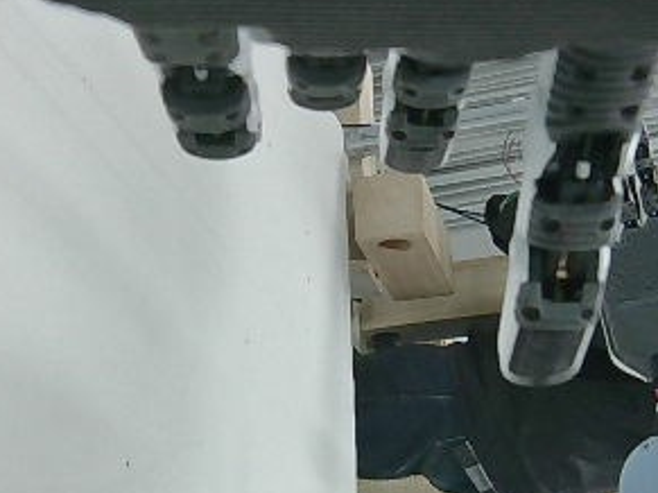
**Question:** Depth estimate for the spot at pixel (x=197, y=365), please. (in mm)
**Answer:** about 728 mm

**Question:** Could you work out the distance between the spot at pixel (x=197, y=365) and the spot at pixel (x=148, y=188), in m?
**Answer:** about 0.129 m

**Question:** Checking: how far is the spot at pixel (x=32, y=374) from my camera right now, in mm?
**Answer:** about 525 mm

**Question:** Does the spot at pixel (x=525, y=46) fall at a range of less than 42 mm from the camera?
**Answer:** no

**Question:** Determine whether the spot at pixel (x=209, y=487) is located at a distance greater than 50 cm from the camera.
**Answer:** yes

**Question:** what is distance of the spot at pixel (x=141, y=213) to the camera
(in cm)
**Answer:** about 67.8 cm

